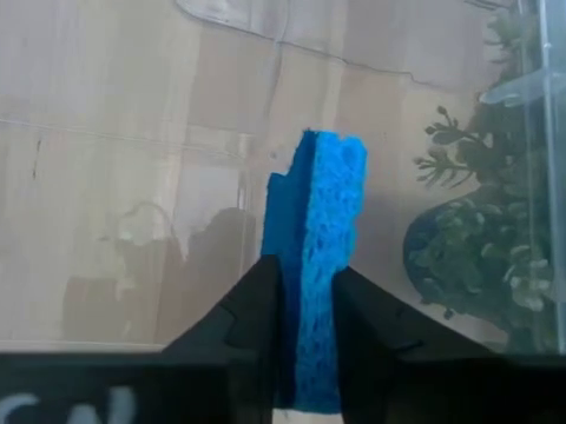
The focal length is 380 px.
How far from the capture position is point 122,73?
20.8 cm

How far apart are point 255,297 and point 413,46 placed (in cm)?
25.9

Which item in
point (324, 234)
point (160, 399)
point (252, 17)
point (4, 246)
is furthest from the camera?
point (252, 17)

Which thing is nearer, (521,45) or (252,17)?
(521,45)

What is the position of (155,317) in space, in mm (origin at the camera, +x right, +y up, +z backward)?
(-68, -56, -199)

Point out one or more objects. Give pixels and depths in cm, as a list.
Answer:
- blue sponge [322, 201]: 9.2 cm

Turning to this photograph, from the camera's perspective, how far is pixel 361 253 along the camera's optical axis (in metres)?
0.242

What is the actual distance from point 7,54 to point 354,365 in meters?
0.228

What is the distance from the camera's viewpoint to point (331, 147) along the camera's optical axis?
0.314 feet

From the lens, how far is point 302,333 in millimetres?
83

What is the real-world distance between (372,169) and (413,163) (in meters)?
0.032

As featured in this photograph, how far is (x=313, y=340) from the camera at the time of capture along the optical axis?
8.3 centimetres

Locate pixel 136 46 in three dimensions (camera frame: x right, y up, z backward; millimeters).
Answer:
(-84, 95, -212)

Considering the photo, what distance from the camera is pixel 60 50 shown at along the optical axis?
0.199 metres

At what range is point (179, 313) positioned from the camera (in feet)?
0.668

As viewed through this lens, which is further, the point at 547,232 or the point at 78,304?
the point at 78,304

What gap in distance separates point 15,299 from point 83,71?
0.125m

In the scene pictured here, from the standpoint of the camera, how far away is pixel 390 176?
256mm
